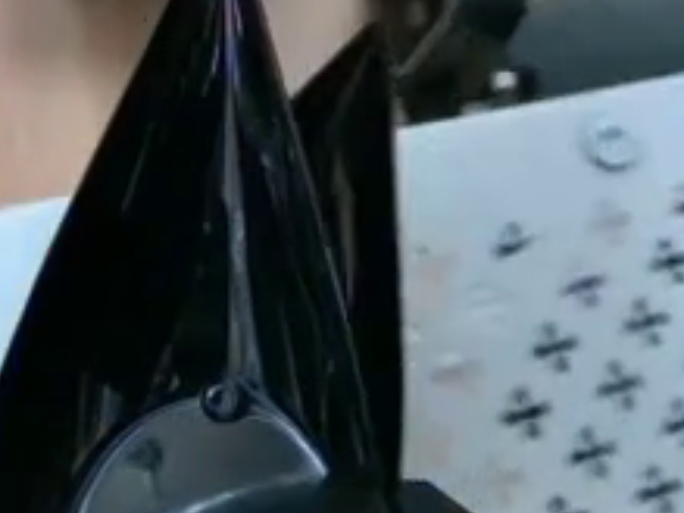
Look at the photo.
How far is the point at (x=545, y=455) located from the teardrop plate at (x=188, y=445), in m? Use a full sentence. The actual distance between the point at (x=545, y=455) and the teardrop plate at (x=188, y=445) is close to 0.054m.
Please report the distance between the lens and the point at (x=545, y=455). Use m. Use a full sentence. The depth of the point at (x=545, y=455) is 0.142m.
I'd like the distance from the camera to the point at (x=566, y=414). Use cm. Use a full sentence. The distance from the camera to the point at (x=566, y=414) is 14.5cm.
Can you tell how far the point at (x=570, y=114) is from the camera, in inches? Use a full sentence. In camera coordinates, the point at (x=570, y=114) has a depth of 6.4in.
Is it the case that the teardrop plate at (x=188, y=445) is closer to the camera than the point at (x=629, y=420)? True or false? True.
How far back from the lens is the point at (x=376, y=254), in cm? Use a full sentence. The point at (x=376, y=254) has a depth from the camera of 11.6cm.
